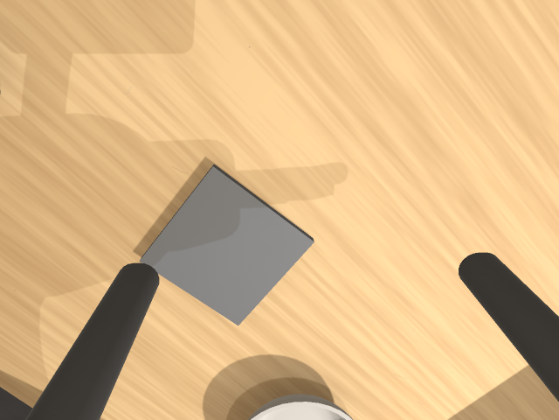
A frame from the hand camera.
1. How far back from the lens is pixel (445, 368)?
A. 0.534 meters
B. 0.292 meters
B. 0.292 meters
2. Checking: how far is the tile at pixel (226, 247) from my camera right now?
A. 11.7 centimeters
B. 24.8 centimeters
B. 24.8 centimeters
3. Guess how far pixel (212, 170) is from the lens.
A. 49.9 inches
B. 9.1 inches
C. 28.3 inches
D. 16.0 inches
B. 9.1 inches
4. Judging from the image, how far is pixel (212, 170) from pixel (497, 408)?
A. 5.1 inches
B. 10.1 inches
B. 10.1 inches
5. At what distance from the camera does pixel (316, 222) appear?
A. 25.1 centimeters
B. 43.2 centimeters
A. 25.1 centimeters
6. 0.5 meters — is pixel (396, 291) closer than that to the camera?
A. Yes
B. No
A. Yes
